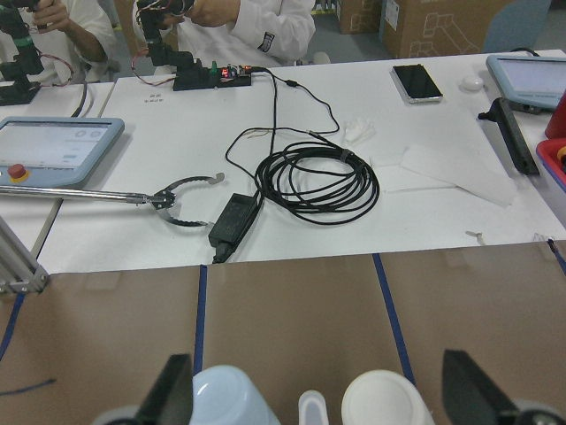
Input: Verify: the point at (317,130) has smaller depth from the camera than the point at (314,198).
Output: No
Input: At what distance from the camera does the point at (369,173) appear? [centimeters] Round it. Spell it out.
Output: Seventy-seven centimetres
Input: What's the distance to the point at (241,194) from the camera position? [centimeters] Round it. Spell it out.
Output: Seventy-three centimetres
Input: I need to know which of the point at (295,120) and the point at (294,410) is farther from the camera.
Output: The point at (295,120)
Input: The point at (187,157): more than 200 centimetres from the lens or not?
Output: No
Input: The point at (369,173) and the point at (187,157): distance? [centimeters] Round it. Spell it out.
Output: Thirty-seven centimetres
